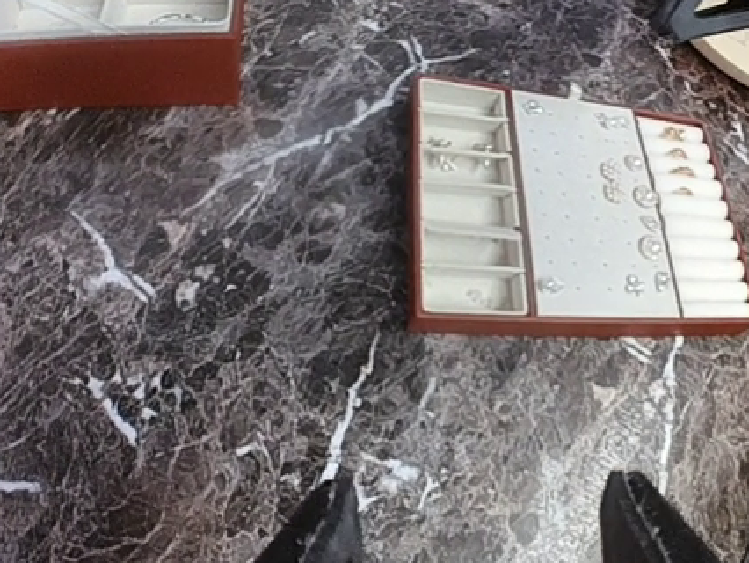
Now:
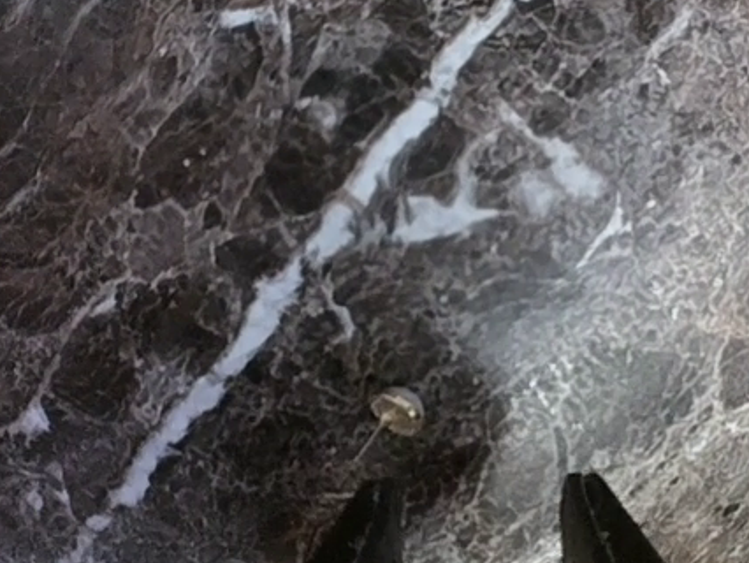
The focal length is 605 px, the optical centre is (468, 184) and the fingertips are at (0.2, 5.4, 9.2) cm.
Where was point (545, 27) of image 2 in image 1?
[370, 414]
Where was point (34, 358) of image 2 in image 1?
out of view
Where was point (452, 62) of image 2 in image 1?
[336, 443]
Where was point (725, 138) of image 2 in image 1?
[470, 428]
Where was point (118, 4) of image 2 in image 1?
[188, 456]
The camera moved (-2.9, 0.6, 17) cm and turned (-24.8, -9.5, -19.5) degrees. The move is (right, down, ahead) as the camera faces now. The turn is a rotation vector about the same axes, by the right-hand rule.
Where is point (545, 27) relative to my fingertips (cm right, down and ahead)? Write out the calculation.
In image 1: (370, 414)
Lens distortion: too large to triangulate
Depth by eye ≈ 12.4 cm
Right of the camera = (x - centre x) * depth / focal length = (545 - 468) * 12.4 / 605 = 1.6 cm
Down from the camera = (y - centre y) * depth / focal length = (27 - 184) * 12.4 / 605 = -3.2 cm
Offset = (right, down, depth) - fingertips = (1.6, -3.2, 12.4) - (0.2, 5.4, 9.2) = (1.4, -8.6, 3.2) cm
If I closed now, would that point be between the fingertips? no
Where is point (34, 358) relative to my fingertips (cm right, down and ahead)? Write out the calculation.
In image 1: out of view, so can't triangulate
Depth by eye ≈ 9.7 cm
Right of the camera ≈ -8.8 cm
Down from the camera ≈ 3.5 cm
Offset = (right, down, depth) - fingertips = (-8.8, 3.5, 9.7) - (0.2, 5.4, 9.2) = (-9.0, -1.9, 0.5) cm
If I closed now, would that point be between the fingertips? no
